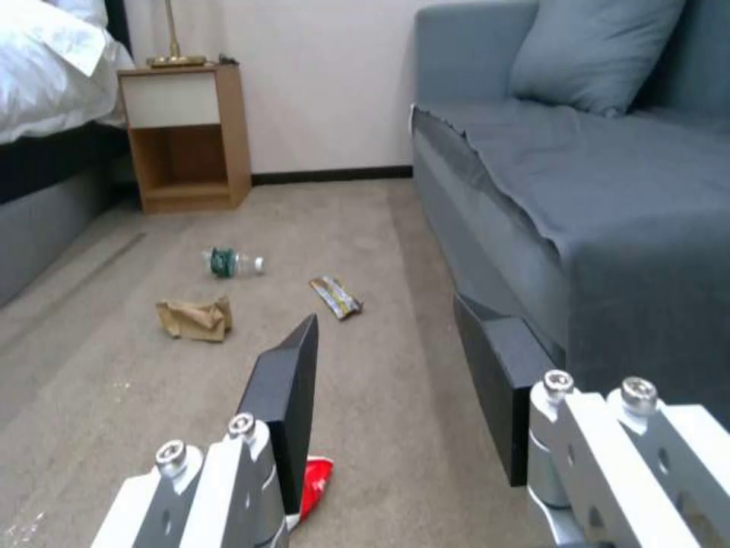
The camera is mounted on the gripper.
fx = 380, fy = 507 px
The distance between the camera and point (442,416) comes out to 25.3 in.
Depth comparison of point (219,257) and point (352,93): the farther is point (352,93).
The depth offset of point (363,511) relative to point (698,361) is 4.0 in.
Measured in 3D, the distance from point (352,93) to point (363,511) is 60.0 in.
The distance from point (184,149) to point (219,257) is 36.8 in.
Between point (442,416) and point (242,102), the distance is 59.3 in.
